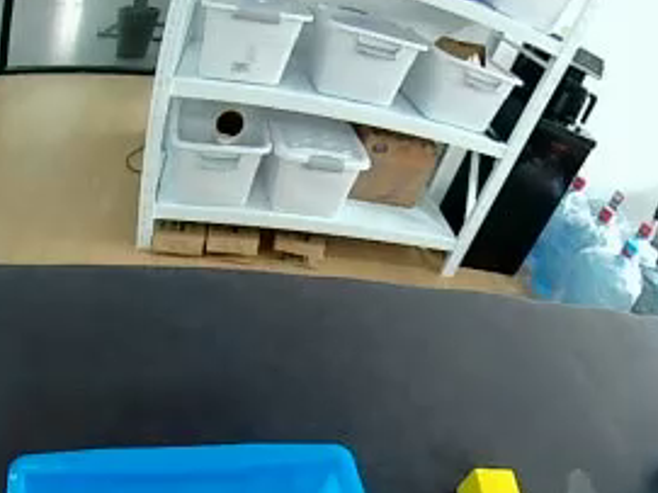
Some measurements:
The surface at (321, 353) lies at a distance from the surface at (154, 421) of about 0.5 ft.
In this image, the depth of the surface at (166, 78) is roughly 4.3 ft.
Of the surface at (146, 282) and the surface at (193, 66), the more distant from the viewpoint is the surface at (193, 66).
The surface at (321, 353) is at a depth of 1.3 ft.
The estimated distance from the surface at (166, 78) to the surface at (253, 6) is 1.0 ft.
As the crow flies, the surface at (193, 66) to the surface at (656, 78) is 7.5 ft.
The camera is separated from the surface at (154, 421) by 1.0 ft.
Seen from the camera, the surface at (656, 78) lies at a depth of 7.4 ft.
